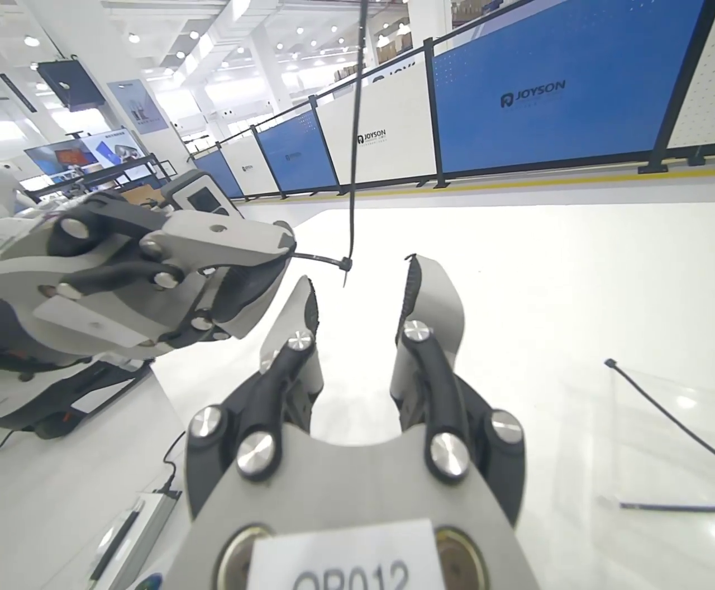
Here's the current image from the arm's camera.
Pixel (411, 114) or pixel (610, 313): which one is farther away from the camera?
Answer: pixel (411, 114)
What depth does the camera see pixel (557, 157) at?
Answer: 1.87 meters
So which is further, pixel (618, 314) or pixel (170, 371)?
Answer: pixel (170, 371)
Report the depth value at pixel (298, 212).
Answer: 2.93 meters
I want to know how far pixel (557, 13) is from the camera.
Answer: 1.47 meters
